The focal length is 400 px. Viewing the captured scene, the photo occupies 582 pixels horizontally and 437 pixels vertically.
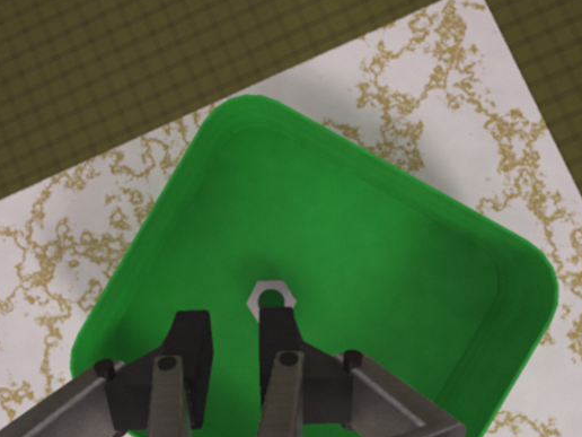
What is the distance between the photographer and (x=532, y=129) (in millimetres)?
328

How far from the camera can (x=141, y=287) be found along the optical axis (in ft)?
1.030

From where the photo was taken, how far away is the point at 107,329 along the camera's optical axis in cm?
29.0

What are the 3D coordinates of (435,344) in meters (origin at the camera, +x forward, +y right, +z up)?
(0.313, 0.108, -0.096)

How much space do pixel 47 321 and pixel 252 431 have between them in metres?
0.188

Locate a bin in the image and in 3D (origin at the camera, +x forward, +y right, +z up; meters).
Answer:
[340,267], at (0.316, 0.037, -0.038)

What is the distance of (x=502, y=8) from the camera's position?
1146mm

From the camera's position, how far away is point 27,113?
3.672 ft

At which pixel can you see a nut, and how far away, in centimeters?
[270,285], 29.8 centimeters

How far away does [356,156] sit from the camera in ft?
0.890

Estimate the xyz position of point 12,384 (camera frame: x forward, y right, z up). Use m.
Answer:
(0.311, -0.229, -0.137)

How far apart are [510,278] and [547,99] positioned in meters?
1.038

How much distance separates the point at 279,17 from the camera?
1142 mm

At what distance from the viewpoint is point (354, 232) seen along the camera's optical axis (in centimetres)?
31.8

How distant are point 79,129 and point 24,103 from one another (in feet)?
0.613

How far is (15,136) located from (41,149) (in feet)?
0.295
